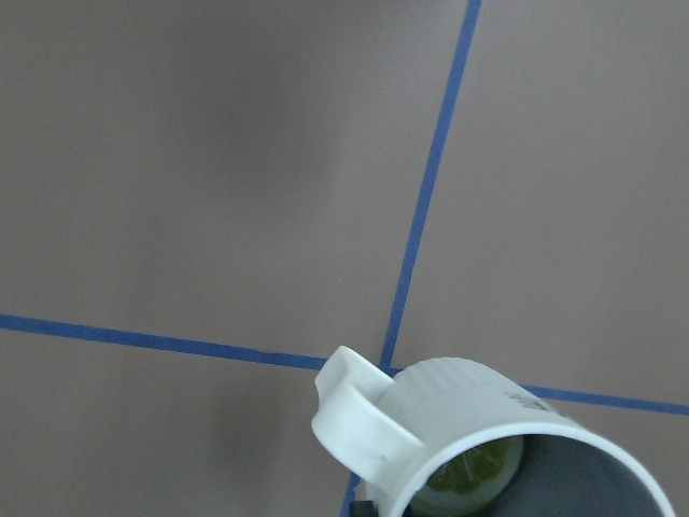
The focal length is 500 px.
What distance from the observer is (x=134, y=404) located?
13.99 inches

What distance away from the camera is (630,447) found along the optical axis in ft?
1.549

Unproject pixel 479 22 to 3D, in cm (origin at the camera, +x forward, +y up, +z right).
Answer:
(36.2, 17.3, 9.7)

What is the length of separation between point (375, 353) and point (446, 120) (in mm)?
185

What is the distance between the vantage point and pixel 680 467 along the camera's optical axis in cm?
49.2

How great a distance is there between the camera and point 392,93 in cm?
35.8

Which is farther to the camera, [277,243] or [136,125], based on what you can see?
[277,243]

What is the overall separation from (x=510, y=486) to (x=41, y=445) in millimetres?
313

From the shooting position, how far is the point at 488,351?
415 millimetres

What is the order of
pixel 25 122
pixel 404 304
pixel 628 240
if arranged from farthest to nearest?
pixel 628 240
pixel 404 304
pixel 25 122

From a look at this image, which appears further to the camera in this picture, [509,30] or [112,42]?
[509,30]

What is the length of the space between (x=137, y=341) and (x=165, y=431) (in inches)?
2.79

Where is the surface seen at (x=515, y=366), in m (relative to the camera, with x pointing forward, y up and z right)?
(0.424, -0.089, 0.144)

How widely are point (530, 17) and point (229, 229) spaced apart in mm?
270

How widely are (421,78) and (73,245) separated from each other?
0.264 meters

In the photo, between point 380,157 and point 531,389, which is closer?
point 380,157

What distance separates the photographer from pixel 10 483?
0.345m

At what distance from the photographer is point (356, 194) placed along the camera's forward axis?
365mm

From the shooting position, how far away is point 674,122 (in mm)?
416

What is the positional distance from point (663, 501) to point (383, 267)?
248mm

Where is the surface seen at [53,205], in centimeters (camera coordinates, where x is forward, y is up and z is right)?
(32.1, 3.6, -18.7)

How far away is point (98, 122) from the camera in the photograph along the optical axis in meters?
0.318

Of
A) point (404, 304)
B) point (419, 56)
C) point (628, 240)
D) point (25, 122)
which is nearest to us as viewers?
point (25, 122)
